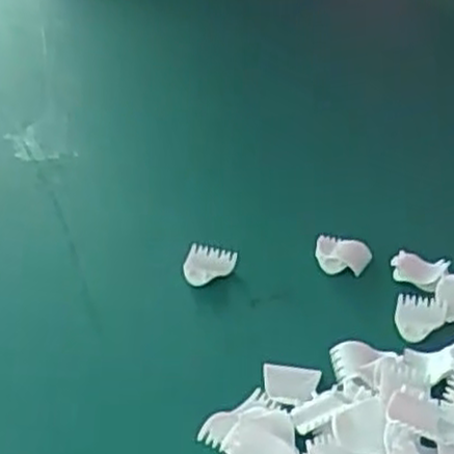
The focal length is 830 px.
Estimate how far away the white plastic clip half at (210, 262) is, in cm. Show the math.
Endpoints: (182, 265), (236, 265)
Real size ~ 4.5 cm
Apparent size = 236 - 182 = 54 px
Distance = focal length * real size / apparent size = 830 * 4.5 / 54 = 69.2 cm
